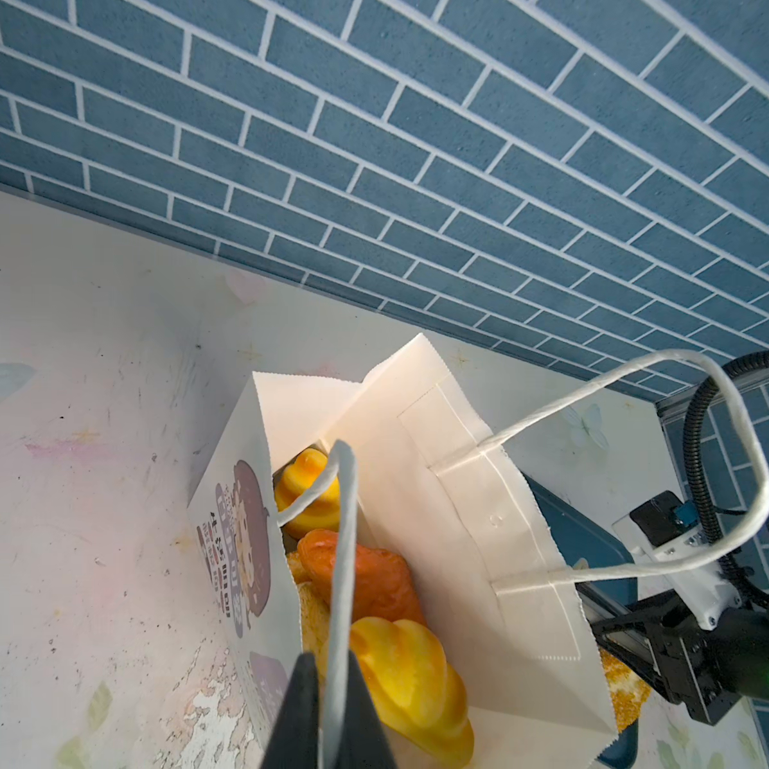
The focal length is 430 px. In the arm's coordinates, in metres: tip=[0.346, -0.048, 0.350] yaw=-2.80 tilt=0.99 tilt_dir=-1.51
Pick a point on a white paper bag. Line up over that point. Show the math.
White paper bag: at (461, 521)
Spot straight below the gripper: (161, 658)
Offset right in the image ~ 0.135 m
Offset up in the image ~ 0.068 m
Image right, in the arm's axes = (cos(yaw), sin(yaw)) = (cos(-2.80), sin(-2.80)) = (-0.942, -0.335)
Image up, in the arm's axes = (-sin(yaw), cos(yaw)) = (0.335, -0.942)
Move = offset right * image right + offset up * image up = 0.135 * (-0.942, -0.335) + 0.068 * (0.335, -0.942) = (-0.104, -0.109) m
Target = tip + move = (0.346, -0.048) + (-0.104, -0.109) = (0.242, -0.157) m
Length of the move = sqrt((-0.104)**2 + (-0.109)**2) = 0.151 m
Lined up before the move (within 0.02 m)? 0.151 >= 0.02, so no
